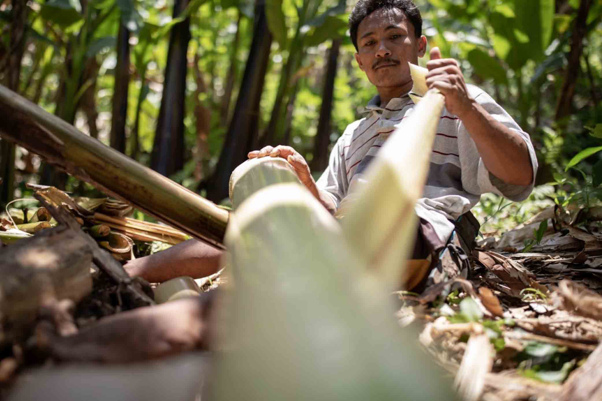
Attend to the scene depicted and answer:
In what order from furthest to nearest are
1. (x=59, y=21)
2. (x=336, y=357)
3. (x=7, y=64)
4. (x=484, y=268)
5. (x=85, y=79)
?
(x=85, y=79) → (x=59, y=21) → (x=7, y=64) → (x=484, y=268) → (x=336, y=357)

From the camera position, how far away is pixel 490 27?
180 inches

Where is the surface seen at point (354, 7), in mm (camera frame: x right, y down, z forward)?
(229, -823, 2275)

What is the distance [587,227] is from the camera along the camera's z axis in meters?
2.38

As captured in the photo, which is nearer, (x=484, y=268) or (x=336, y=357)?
(x=336, y=357)

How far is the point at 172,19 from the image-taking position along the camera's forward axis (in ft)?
13.1

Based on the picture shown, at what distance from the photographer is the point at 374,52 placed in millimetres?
2100

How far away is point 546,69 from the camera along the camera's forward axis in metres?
4.08

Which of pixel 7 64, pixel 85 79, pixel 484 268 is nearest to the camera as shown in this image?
pixel 484 268

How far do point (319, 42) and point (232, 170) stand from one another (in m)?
1.21

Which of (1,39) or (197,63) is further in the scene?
(197,63)

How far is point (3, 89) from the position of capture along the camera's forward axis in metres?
1.31

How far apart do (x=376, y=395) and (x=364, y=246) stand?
0.30 m

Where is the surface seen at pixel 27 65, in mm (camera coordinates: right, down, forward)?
(-3139, -1550, 6125)

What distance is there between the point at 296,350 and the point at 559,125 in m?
3.55

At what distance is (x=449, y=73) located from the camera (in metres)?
1.54

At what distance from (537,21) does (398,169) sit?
124 inches

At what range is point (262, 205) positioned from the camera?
3.53ft

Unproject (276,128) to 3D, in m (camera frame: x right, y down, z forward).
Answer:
(-0.19, -0.58, 4.26)

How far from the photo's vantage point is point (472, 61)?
411 centimetres

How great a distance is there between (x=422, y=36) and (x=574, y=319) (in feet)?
4.46

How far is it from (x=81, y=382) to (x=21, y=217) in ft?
6.29

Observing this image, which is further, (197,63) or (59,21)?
(197,63)
